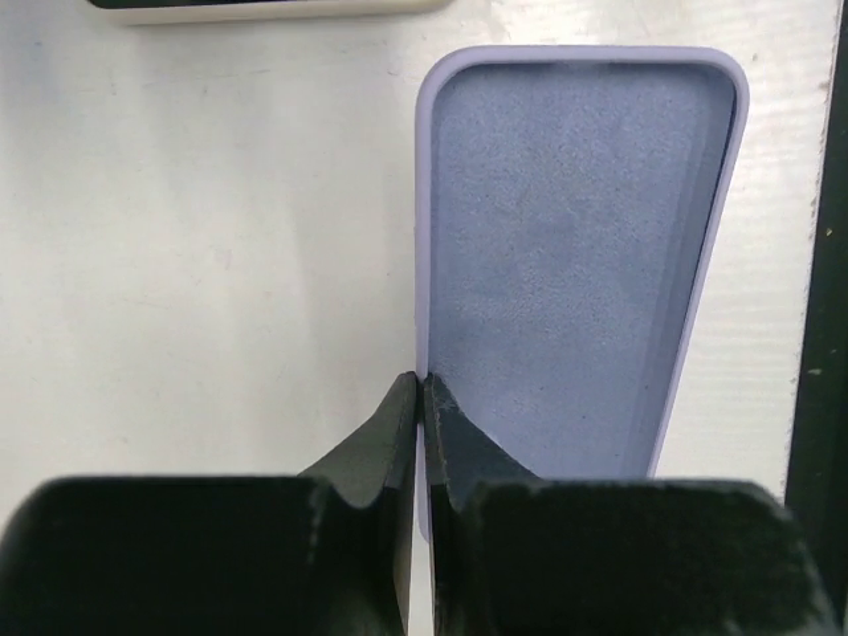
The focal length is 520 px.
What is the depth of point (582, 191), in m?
0.129
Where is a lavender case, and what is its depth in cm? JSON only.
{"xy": [575, 164], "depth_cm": 12.7}
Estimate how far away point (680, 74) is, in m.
0.120
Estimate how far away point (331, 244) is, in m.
0.215
